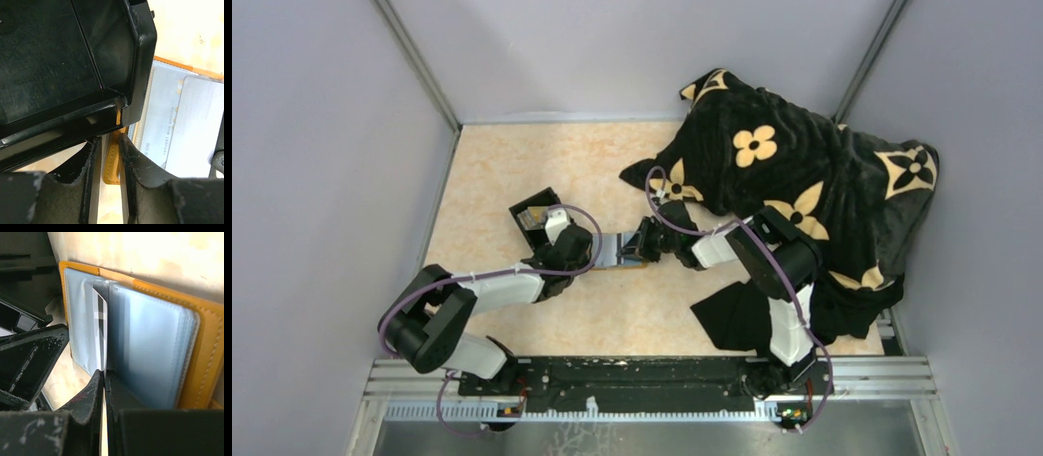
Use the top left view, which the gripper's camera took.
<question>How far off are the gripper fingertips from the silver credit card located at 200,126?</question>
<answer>83 mm</answer>
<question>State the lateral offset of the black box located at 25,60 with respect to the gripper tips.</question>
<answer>left by 58 mm</answer>
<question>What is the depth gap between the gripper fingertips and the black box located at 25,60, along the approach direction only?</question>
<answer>34 mm</answer>
